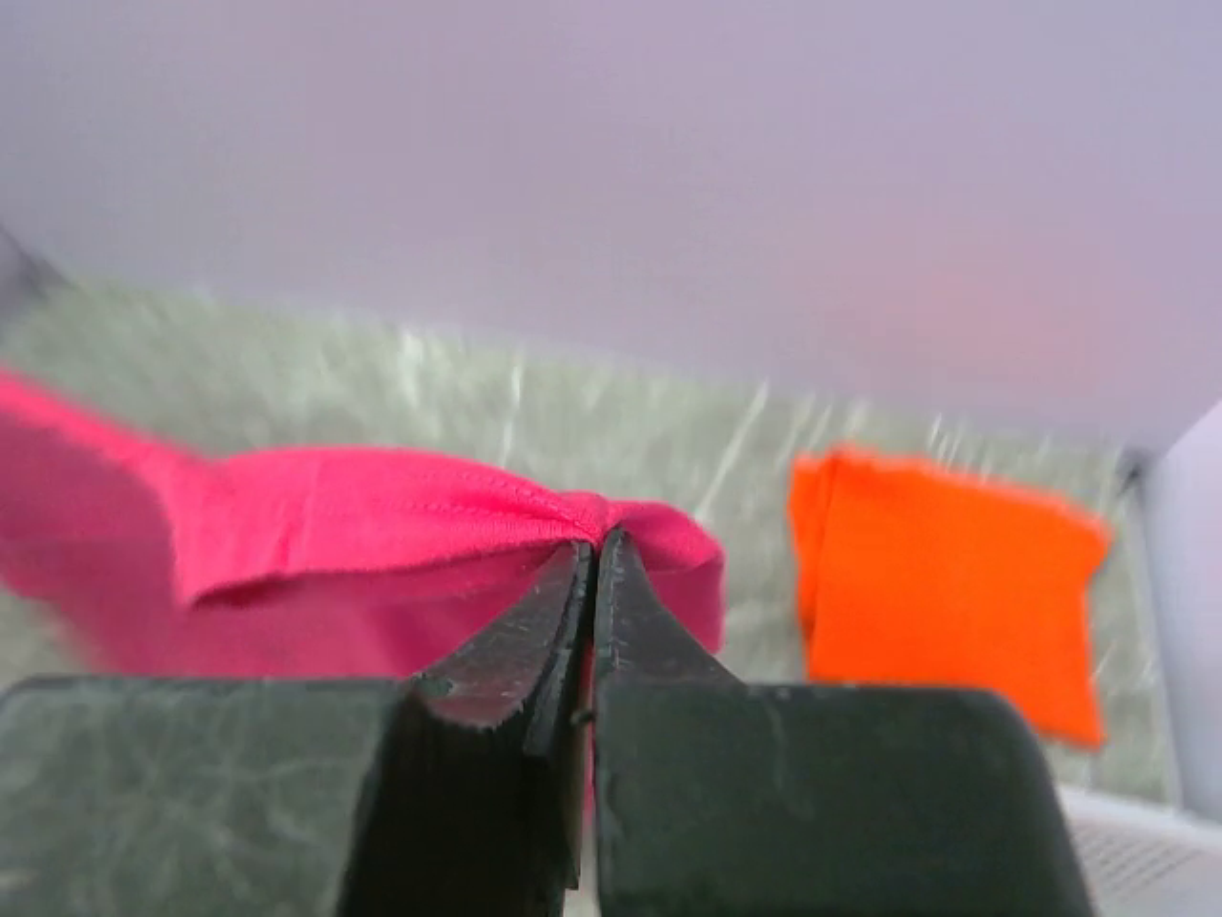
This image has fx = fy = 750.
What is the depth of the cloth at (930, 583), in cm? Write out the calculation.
True span ≈ 22.7 cm
Endpoints: (797, 551), (1088, 623)
Span in the image = √((1088 - 797)² + (623 - 551)²) = 300 px
Depth = focal length × true span / span in the image = 750 × 22.7 / 300 = 56.8 cm
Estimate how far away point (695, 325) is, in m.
0.677
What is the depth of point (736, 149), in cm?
52.1
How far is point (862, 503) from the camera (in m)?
0.616
